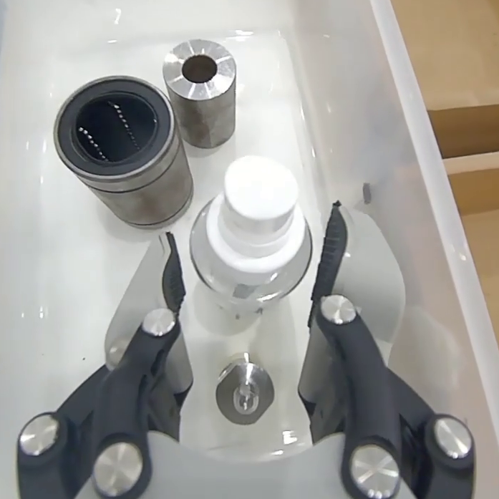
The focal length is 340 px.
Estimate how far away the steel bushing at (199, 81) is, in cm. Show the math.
Actual size: about 5.9 cm
Edge pixels: (199, 39), (199, 147)
Size in pixels = 147 - 39 = 108 px
Depth = focal length * actual size / size in pixels = 340 * 5.9 / 108 = 18.6 cm
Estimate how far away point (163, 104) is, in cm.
14.7
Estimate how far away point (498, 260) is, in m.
0.206
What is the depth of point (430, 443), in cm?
6.5
